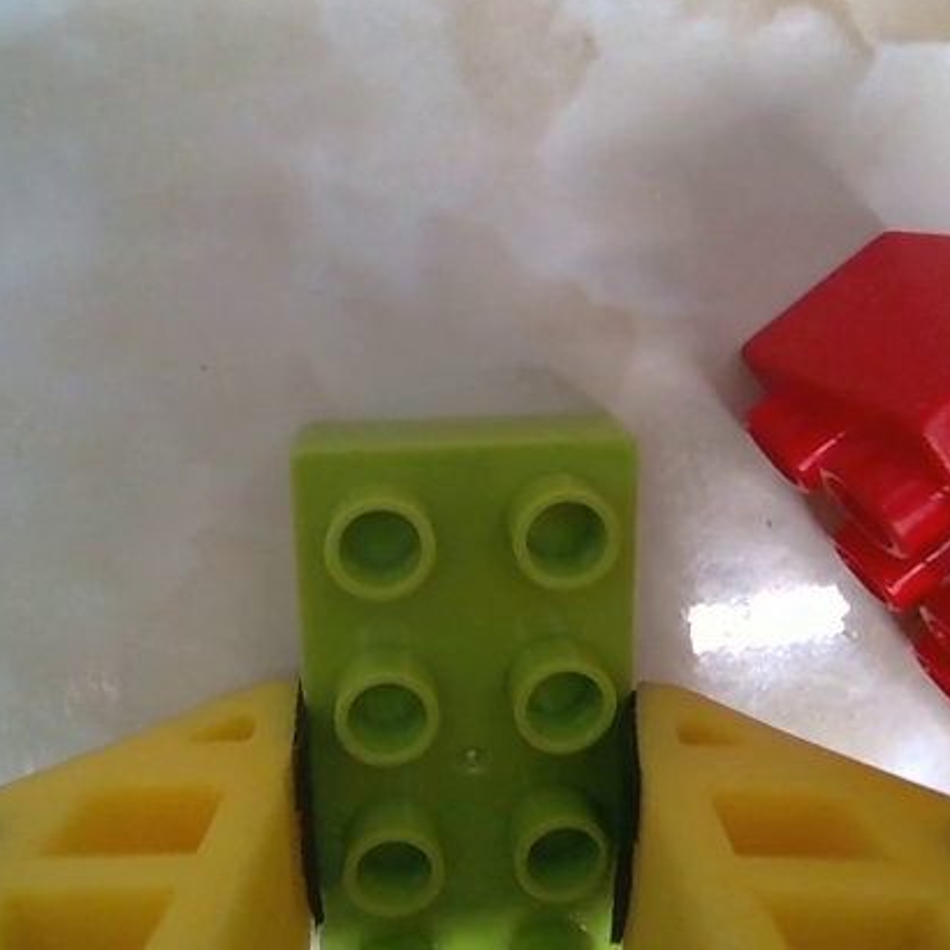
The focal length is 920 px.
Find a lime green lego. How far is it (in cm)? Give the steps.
Position in the image: (462, 545)
Edges: (304, 683), (631, 683)
Size in the image = 631 - 304 = 327 px
Real size ≈ 3.1 cm
Depth = focal length · real size / size in the image = 920 · 3.1 / 327 = 8.7 cm
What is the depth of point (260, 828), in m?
0.064
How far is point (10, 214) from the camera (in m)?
0.082
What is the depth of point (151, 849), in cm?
7.2
